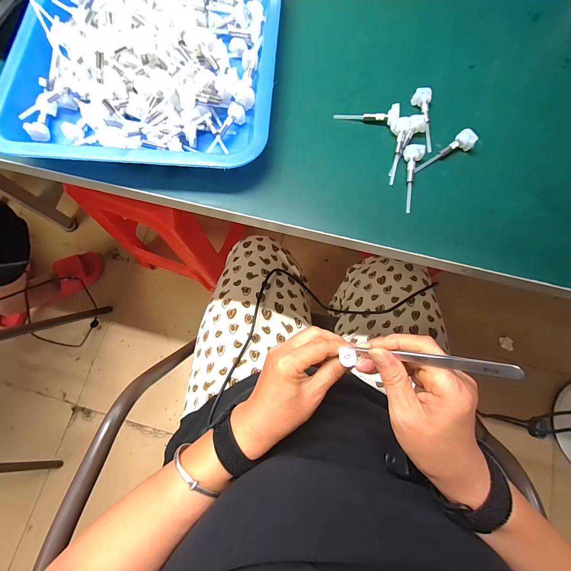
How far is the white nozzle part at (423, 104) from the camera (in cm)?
28.8
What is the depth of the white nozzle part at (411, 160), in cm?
27.2
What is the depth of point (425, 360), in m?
0.222
